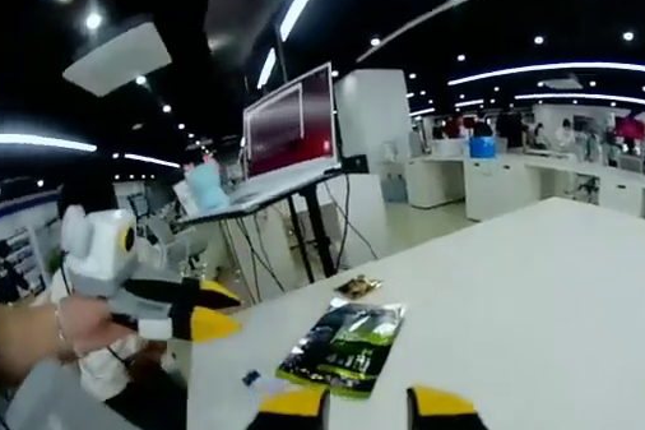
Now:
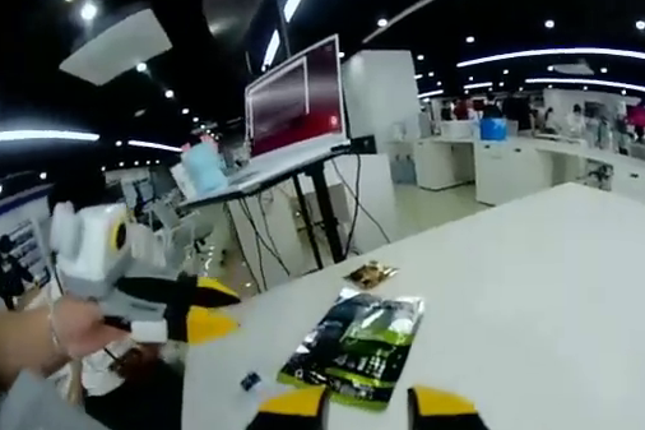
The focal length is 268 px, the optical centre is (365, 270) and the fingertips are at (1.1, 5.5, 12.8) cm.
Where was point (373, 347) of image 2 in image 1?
[359, 347]
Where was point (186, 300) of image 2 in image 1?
[191, 301]
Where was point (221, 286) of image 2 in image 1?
[223, 289]
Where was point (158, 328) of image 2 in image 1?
[164, 326]
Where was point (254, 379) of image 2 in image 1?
[254, 376]
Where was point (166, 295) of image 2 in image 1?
[171, 296]
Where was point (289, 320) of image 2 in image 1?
[285, 325]
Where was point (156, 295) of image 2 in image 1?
[161, 296]
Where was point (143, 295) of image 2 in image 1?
[149, 295]
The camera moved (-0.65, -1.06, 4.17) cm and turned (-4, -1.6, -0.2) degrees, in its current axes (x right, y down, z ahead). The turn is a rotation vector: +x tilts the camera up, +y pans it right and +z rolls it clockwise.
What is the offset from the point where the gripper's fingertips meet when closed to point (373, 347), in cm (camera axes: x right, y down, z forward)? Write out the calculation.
In image 1: (359, 347)
Lens distortion: small
Corrected for the turn = (359, 347) rotated by (4, 1.6, 0.2) degrees = (366, 327)
Parallax in y = 327 - 347 = -20 px
Pixels from centre = 327 - 270 = 57 px
Depth = (focal length * move down - pixels from centre * move ahead) / parallax = (268 * (-1.06) - 57 * 4.17) / (-20) = (-284.08 - 237.69) / (-20) = -521.77 / (-20) = 26.1 cm
Right of the camera ≈ 0.8 cm
Down from the camera ≈ 7.8 cm
Offset = (right, down, depth) - fingertips = (0.8, 7.8, 26.1) - (1.1, 5.5, 12.8) = (-0.3, 2.3, 13.3) cm
Would the fingertips close on that exact spot? no
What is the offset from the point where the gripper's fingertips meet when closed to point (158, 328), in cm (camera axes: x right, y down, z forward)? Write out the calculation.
In image 1: (164, 326)
Lens distortion: too large to triangulate
Depth by eye ≈ 16.5 cm
Right of the camera ≈ -16.8 cm
Down from the camera ≈ 4.7 cm
Offset = (right, down, depth) - fingertips = (-16.8, 4.7, 16.5) - (1.1, 5.5, 12.8) = (-17.9, -0.8, 3.7) cm
Would the fingertips close on that exact spot? no
